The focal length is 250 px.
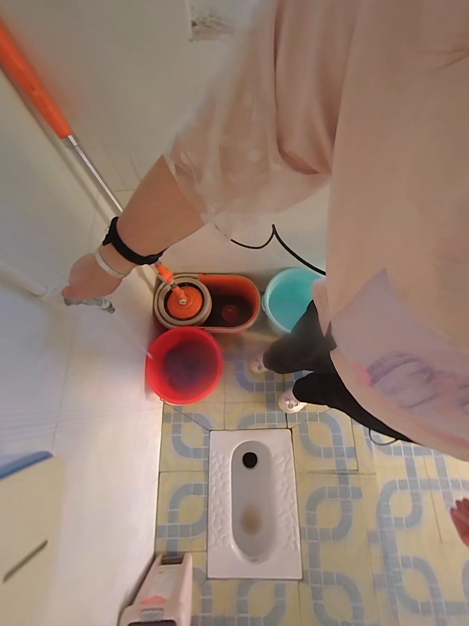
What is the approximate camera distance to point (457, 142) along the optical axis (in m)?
0.127

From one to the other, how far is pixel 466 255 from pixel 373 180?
7.0 centimetres

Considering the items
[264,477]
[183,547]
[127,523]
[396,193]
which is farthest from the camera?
[264,477]

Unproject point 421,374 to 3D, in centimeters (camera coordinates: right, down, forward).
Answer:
(15.7, 5.1, 21.2)

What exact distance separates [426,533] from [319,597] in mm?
625

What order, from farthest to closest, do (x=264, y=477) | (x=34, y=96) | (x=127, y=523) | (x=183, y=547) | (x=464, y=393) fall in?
(x=264, y=477) → (x=183, y=547) → (x=127, y=523) → (x=34, y=96) → (x=464, y=393)

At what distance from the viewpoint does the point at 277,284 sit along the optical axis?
1.218 metres

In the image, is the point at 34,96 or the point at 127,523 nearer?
the point at 34,96

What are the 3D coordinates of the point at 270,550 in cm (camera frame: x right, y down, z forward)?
(16.8, 109.6, 117.2)

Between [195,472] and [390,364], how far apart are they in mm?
1300

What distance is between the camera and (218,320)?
136.2 cm

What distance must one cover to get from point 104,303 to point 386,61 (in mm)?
532

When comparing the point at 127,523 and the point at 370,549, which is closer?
the point at 127,523

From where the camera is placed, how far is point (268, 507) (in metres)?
1.290

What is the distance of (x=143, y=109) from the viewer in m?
0.491

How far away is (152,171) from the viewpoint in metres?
0.286

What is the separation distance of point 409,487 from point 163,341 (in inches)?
58.07

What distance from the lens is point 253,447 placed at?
144.7cm

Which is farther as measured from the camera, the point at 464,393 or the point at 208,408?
the point at 208,408

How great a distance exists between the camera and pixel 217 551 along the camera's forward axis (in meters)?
1.144

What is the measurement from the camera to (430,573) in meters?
1.187

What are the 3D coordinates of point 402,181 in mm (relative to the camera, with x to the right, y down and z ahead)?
(100, -79, 151)

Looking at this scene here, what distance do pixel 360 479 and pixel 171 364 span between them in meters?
1.082
